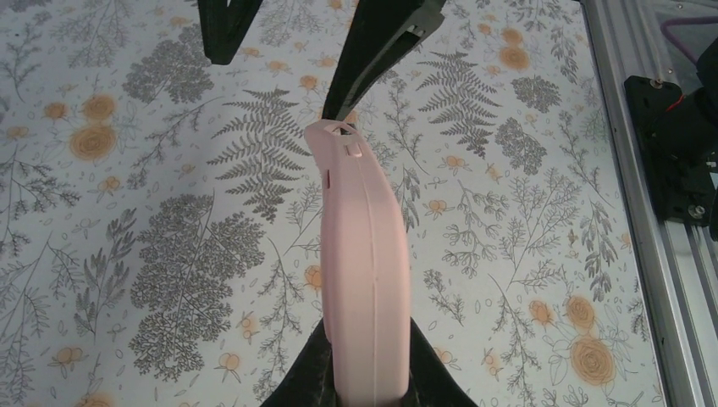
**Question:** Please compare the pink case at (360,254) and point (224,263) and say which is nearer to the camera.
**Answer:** the pink case at (360,254)

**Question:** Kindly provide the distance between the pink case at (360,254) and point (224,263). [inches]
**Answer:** 11.1 in

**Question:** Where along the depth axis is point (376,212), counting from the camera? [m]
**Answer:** 0.063 m

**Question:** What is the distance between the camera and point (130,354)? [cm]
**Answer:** 27.5 cm

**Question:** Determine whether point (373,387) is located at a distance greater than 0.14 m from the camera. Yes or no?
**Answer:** no

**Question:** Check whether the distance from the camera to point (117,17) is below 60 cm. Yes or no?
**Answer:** yes

